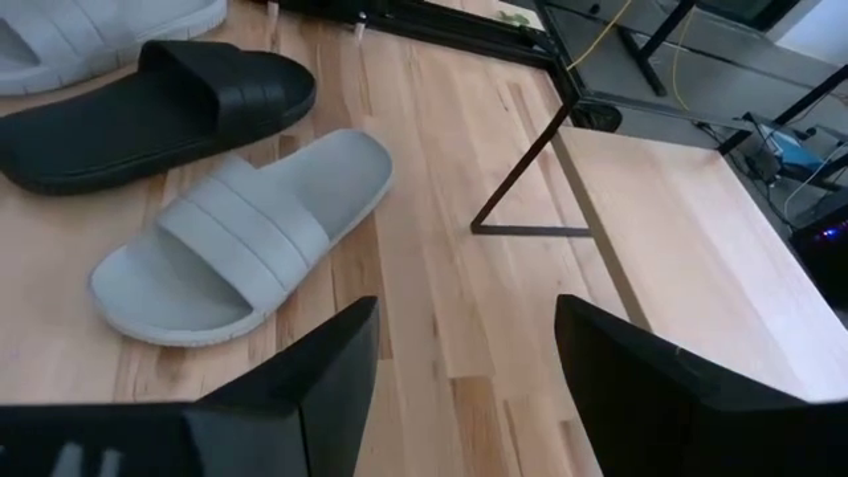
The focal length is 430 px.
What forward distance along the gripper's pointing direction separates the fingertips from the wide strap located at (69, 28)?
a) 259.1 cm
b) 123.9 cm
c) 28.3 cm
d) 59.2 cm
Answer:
c
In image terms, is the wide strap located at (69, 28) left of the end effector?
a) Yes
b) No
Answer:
a
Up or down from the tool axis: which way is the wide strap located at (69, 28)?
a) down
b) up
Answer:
b
